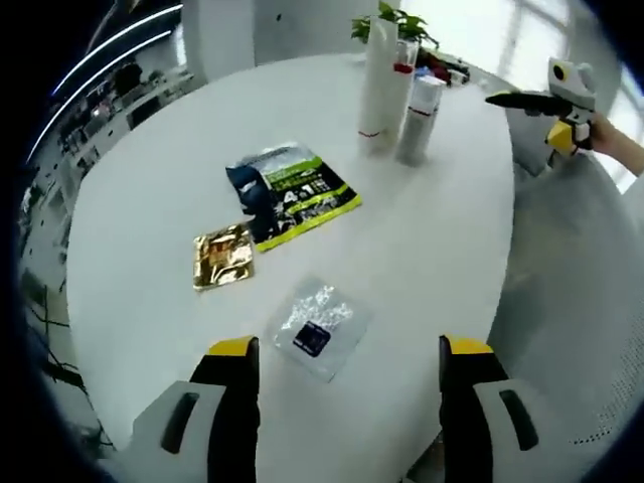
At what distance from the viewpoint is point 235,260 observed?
0.179 meters

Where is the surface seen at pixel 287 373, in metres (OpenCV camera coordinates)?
(-0.041, 0.092, 0.134)

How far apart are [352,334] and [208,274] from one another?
139 mm

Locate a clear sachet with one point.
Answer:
(317,326)

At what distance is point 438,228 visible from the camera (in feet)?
0.699

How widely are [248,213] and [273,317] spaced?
0.367ft

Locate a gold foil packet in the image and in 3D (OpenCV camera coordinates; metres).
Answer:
[223,256], at (-0.112, 0.008, 0.180)

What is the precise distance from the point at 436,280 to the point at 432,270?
0.42 inches

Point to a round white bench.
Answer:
(151, 191)

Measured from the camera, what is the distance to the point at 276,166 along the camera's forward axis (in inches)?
9.63

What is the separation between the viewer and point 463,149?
1.053ft

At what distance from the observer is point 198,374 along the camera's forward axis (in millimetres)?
63

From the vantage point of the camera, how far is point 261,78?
0.536 m

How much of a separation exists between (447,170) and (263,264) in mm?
277

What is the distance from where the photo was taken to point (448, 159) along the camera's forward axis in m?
0.292

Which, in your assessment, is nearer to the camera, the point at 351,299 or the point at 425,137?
the point at 351,299

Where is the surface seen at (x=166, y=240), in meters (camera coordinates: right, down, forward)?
(-0.202, -0.008, 0.182)

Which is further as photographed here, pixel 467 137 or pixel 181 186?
pixel 467 137

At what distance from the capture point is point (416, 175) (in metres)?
0.258

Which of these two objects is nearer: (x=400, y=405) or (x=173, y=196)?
(x=400, y=405)
